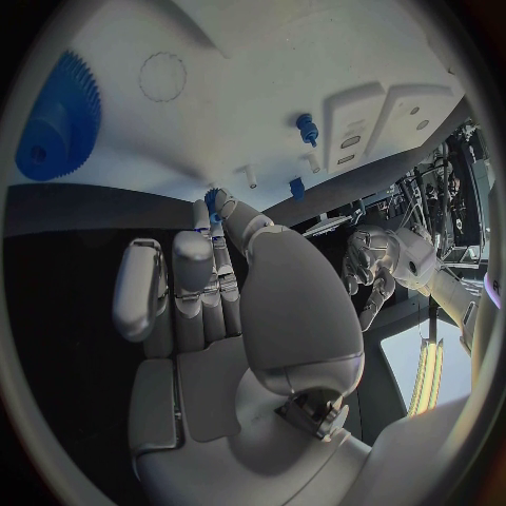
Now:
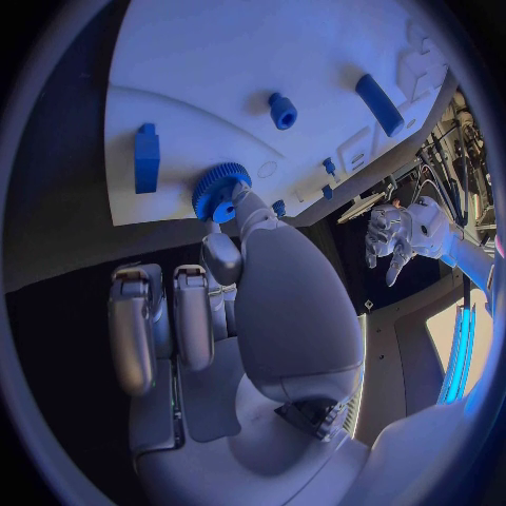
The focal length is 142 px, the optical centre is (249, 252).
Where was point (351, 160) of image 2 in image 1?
[342, 141]
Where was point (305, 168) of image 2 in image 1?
[262, 115]
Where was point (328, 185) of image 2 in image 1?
[299, 178]
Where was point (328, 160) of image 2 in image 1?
[307, 118]
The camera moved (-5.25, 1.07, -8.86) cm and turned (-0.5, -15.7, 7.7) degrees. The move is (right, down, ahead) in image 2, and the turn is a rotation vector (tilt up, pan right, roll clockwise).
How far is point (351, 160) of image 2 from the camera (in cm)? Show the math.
Same point in image 1: (342, 141)
Lens distortion: too large to triangulate
Depth by eye ≈ 16.6 cm
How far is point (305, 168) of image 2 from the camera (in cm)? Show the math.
Same point in image 1: (262, 115)
Lens distortion: too large to triangulate
Depth by eye ≈ 16.2 cm
